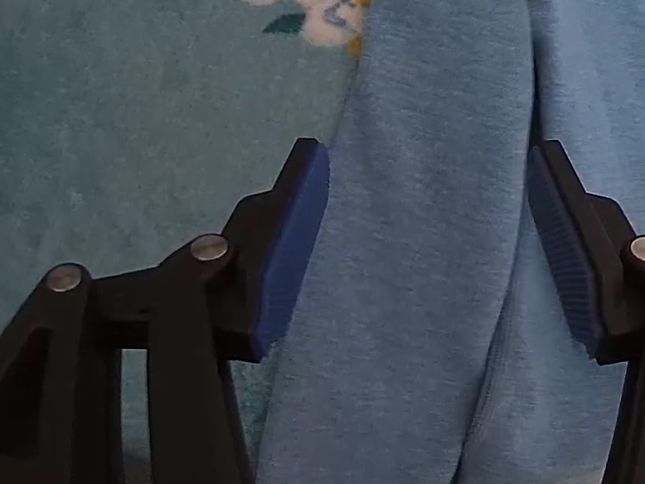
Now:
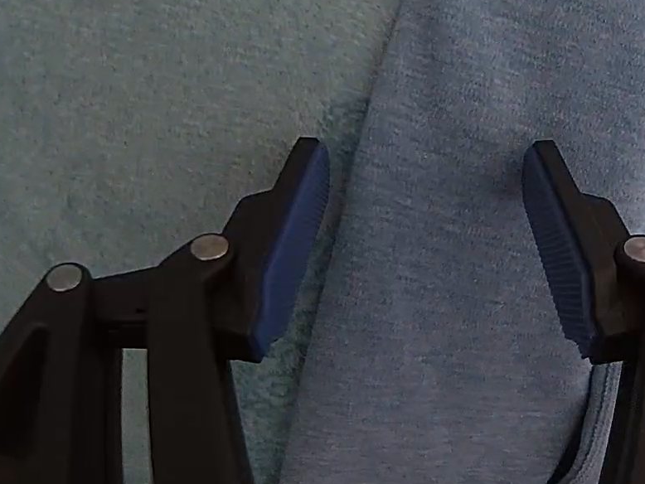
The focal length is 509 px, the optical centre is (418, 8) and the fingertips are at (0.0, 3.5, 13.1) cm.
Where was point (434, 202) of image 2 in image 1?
[368, 220]
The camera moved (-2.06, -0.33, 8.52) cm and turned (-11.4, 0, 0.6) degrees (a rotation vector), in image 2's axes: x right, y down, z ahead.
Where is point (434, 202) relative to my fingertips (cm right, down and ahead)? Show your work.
In image 1: (368, 220)
Lens distortion: too large to triangulate
Depth by eye ≈ 11.6 cm
Right of the camera ≈ 0.4 cm
Down from the camera ≈ 4.6 cm
From the fingertips = (right, down, depth) - fingertips = (0.4, 4.6, 11.6) - (0.0, 3.5, 13.1) = (0.4, 1.1, -1.5) cm
If I closed now, would that point be between the fingertips? yes
